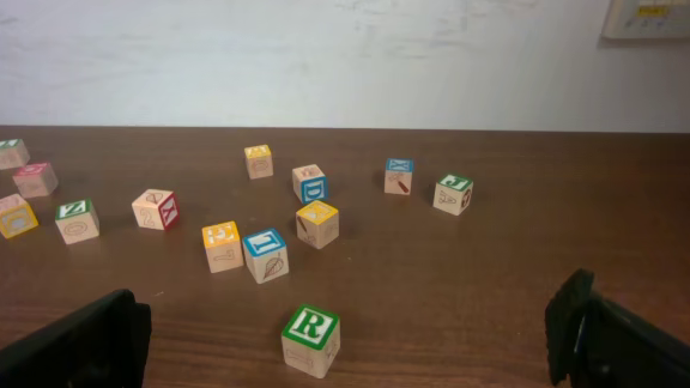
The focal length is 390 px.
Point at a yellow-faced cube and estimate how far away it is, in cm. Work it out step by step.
Position in the image: (10, 210)
Edge pixels: (3, 199), (20, 232)
Size in the image = sqrt((20 - 3)^2 + (232 - 199)^2) = 37 px
Actual size ≈ 3.8 cm
Distance = focal length * actual size / size in the image = 390 * 3.8 / 37 = 40.1 cm
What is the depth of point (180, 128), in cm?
64.5
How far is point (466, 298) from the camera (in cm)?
31.5
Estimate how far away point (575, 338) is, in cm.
8.2
